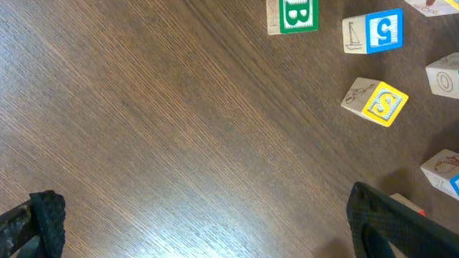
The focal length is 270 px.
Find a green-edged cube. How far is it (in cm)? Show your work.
Position in the image: (292, 5)
Edge pixels: (266, 13), (318, 10)
Size in the image = sqrt((318 - 266)**2 + (13 - 10)**2) = 52 px
True size ~ 4.0 cm
Distance = focal length * true size / size in the image = 270 * 4.0 / 52 = 20.8 cm
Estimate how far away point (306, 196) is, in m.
0.27
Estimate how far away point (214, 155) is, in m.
0.26
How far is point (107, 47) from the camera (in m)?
0.23
